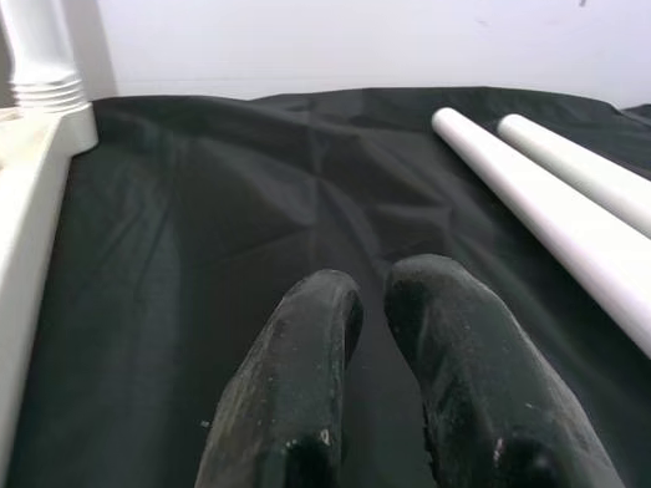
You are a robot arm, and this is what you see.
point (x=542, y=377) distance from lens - 0.063 m
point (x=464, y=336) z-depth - 0.068 m
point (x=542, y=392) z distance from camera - 0.061 m
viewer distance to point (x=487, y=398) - 0.060 m
